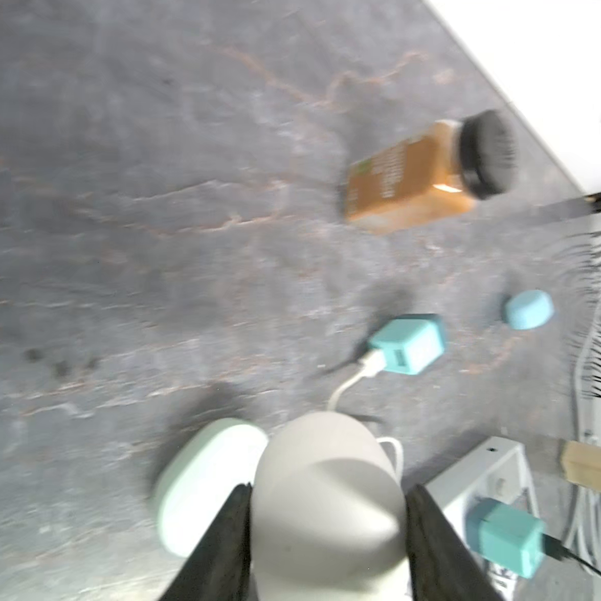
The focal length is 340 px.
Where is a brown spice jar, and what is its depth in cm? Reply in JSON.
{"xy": [420, 182], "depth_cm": 19.7}
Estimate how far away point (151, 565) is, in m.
0.164
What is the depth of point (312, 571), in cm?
7.7
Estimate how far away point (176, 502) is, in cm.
15.0
